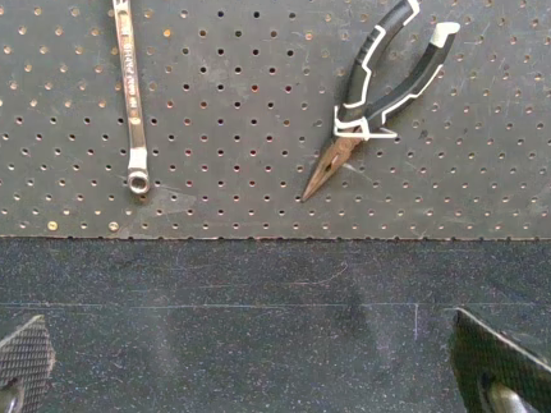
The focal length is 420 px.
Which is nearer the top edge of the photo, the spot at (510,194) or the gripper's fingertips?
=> the spot at (510,194)
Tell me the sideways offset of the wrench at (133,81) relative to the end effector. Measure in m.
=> left by 0.094 m
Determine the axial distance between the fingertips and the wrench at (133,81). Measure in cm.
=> 23.0 cm
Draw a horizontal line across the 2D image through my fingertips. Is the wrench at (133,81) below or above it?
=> above
